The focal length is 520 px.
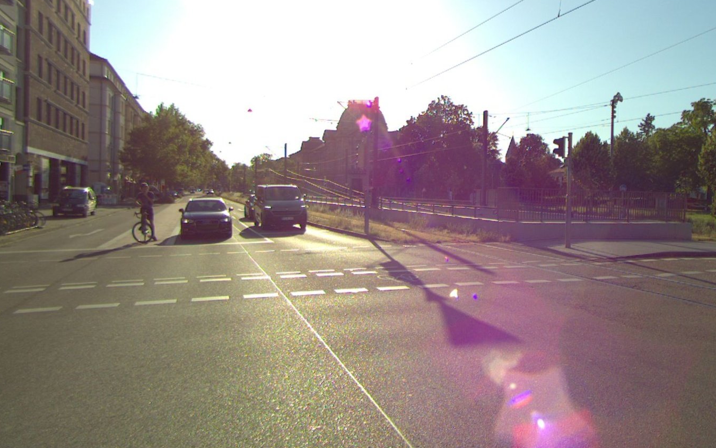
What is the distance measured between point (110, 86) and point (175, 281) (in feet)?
244

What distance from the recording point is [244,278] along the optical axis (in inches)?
379

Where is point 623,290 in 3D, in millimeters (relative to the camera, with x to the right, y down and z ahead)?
(4320, 1044, 8127)

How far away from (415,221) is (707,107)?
6978cm

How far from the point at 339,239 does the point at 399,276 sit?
754 cm

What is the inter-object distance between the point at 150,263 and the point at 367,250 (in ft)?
16.8

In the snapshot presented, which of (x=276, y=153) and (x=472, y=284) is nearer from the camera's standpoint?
(x=472, y=284)

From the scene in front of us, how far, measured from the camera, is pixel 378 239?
16.5 m

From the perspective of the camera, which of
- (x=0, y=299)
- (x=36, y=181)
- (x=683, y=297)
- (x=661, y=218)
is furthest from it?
(x=36, y=181)

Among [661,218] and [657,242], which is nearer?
[657,242]

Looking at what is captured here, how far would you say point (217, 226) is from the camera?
63.8ft

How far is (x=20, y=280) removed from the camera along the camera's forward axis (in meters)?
10.1

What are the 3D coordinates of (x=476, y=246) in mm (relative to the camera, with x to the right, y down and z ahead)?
(3468, 614, 14958)

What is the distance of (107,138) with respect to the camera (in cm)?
7432

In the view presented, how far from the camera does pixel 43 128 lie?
144ft

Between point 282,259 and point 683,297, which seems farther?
point 282,259

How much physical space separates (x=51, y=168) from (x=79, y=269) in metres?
42.1

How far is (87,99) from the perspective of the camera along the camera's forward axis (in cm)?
6979

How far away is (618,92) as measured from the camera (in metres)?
52.2

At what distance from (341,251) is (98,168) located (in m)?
65.7

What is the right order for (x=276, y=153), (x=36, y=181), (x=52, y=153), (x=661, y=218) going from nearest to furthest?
1. (x=661, y=218)
2. (x=36, y=181)
3. (x=52, y=153)
4. (x=276, y=153)

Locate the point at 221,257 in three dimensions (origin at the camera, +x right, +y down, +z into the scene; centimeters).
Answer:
(-316, 74, 1288)

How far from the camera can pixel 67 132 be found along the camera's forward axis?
5136 centimetres
